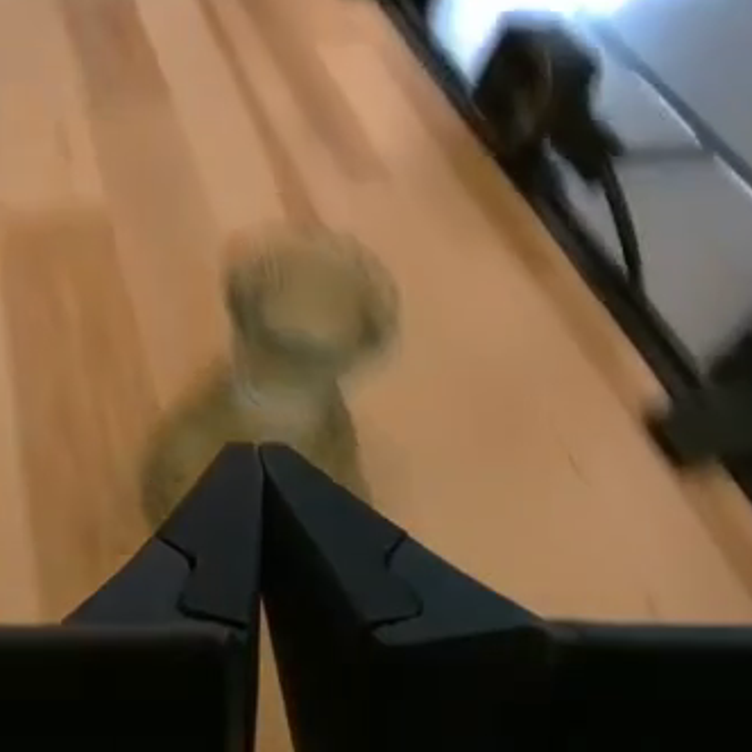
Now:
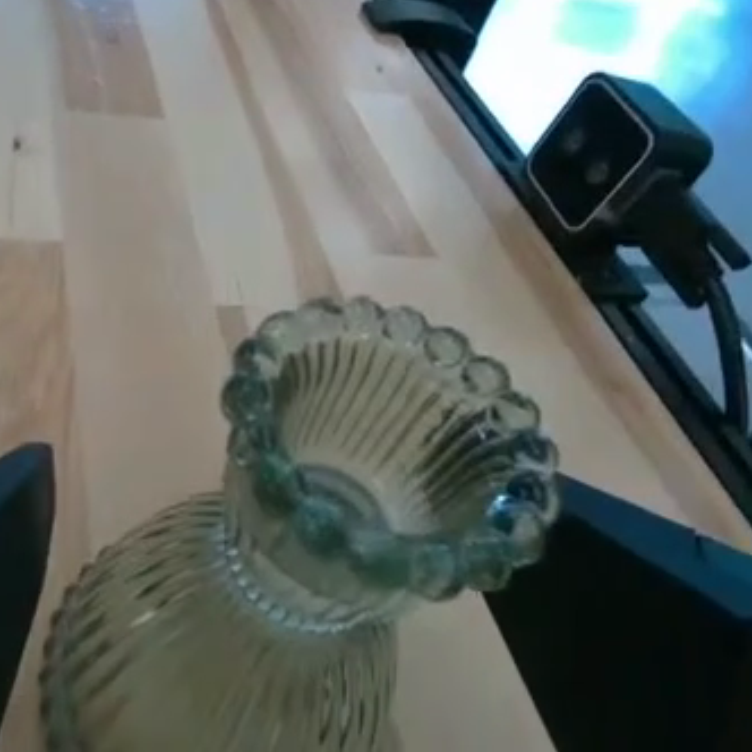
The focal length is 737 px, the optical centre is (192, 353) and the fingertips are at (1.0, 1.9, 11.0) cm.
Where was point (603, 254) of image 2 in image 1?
[533, 158]
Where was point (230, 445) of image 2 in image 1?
[236, 324]
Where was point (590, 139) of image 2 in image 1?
[511, 71]
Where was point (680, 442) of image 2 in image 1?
[591, 300]
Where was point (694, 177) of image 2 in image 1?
[586, 89]
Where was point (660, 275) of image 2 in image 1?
[572, 165]
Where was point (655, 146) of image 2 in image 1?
[555, 72]
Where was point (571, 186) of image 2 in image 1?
[503, 110]
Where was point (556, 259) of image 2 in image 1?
[496, 169]
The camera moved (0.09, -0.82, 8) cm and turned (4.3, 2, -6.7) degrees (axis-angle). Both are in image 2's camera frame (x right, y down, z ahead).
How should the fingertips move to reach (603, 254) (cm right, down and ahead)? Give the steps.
Same point in image 1: (533, 158)
Lens distortion: small
Without the rotation = (533, 158) rotated by (-4.3, -2, 6.7) degrees = (514, 257)
Shift in x = 514 - 603 = -89 px
Pixels from centre = 514 - 192 = 322 px
Depth = (focal length * move right - pixels from centre * move ahead) / shift = (737 * 0.09 - 322 * 8) / (-89) = (66.33 - 2576) / (-89) = -2509.67 / (-89) = 28.2 cm
Right of the camera: about 15.9 cm
Down from the camera: about -3.8 cm
Offset = (right, down, depth) - fingertips = (15.9, -3.8, 28.2) - (1.0, 1.9, 11.0) = (14.9, -5.7, 17.2) cm
If I closed now, would that point be between the fingertips? no
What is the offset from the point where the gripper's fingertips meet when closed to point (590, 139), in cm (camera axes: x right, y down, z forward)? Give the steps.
Same point in image 1: (511, 71)
Lens distortion: small
Without the rotation = (511, 71) rotated by (-4.3, -2, 6.7) degrees = (500, 172)
Shift in x = 500 - 590 = -90 px
Pixels from centre = 500 - 192 = 308 px
Depth = (focal length * move right - pixels from centre * move ahead) / shift = (737 * 0.09 - 308 * 8) / (-90) = (66.33 - 2464) / (-90) = -2397.67 / (-90) = 26.6 cm
Right of the camera: about 14.5 cm
Down from the camera: about -7.8 cm
Offset = (right, down, depth) - fingertips = (14.5, -7.8, 26.6) - (1.0, 1.9, 11.0) = (13.5, -9.7, 15.6) cm
If I closed now, would that point be between the fingertips? no
